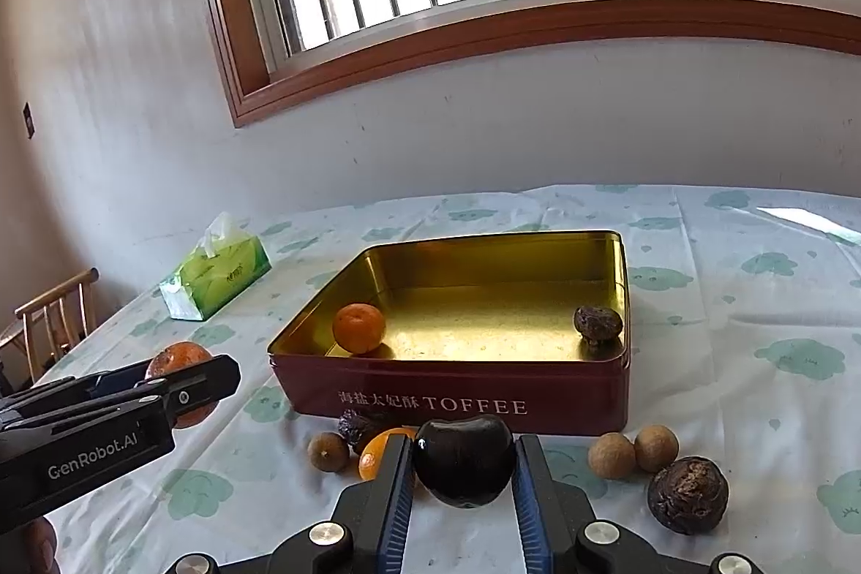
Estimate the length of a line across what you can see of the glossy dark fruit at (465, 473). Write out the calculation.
Actual span ≈ 2.3 cm
Opposite edges: (461, 420), (468, 506)
Span in pixels = √((468 - 461)² + (506 - 420)²) = 86 px
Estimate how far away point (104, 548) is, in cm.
21.1
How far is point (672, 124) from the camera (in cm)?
59.6
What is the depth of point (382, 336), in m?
0.348
